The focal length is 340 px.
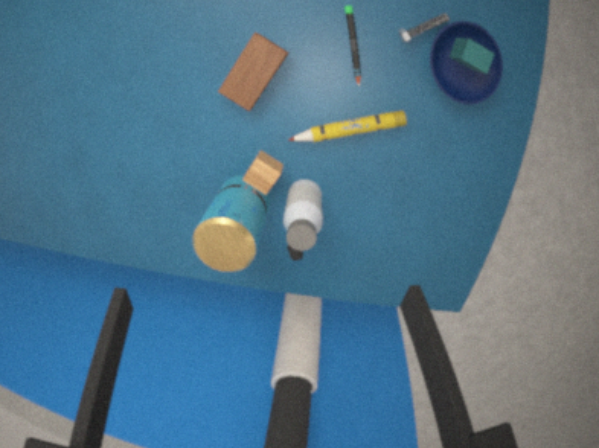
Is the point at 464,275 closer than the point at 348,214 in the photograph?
No

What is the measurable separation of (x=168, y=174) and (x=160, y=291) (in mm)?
494

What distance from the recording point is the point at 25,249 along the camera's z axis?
854 mm

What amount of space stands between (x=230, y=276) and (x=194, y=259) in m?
0.06

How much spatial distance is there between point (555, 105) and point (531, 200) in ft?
1.28

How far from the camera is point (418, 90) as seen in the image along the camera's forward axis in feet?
1.18

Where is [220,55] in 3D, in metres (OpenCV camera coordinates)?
(-0.084, -0.194, 0.350)

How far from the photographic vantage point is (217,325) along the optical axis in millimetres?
751

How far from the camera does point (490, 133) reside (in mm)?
377

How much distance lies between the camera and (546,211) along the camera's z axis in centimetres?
121.6

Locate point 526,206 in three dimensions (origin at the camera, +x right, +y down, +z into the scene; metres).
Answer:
(0.957, -0.073, 1.214)

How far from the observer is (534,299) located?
144.5 cm

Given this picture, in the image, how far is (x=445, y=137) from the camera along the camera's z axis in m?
0.39

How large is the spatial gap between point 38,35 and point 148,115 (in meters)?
0.22

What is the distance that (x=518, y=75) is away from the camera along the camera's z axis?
338 millimetres
